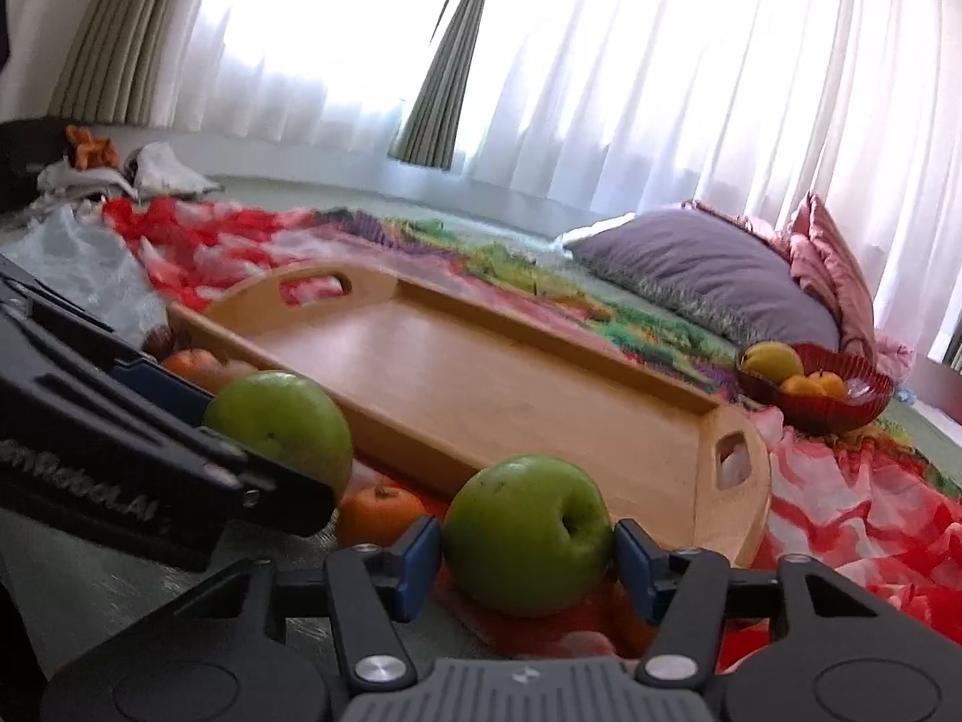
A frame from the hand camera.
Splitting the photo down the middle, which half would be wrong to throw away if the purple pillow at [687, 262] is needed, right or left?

Right

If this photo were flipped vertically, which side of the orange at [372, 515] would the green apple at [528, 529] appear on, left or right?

Right

